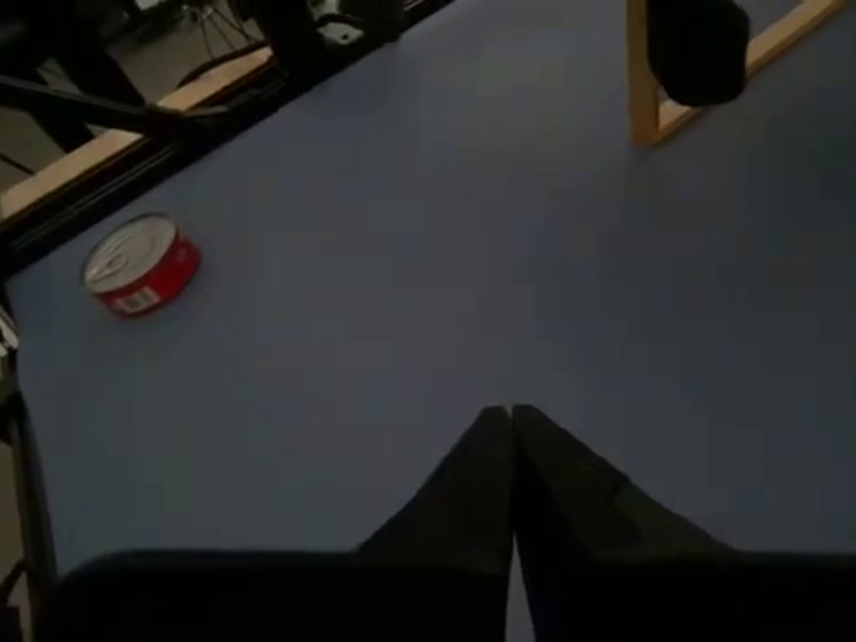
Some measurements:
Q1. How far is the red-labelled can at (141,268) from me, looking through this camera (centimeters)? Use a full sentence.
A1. The red-labelled can at (141,268) has a depth from the camera of 44.0 centimeters.

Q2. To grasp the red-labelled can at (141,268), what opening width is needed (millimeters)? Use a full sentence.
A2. The physical width of the red-labelled can at (141,268) comes out to 79 millimeters.

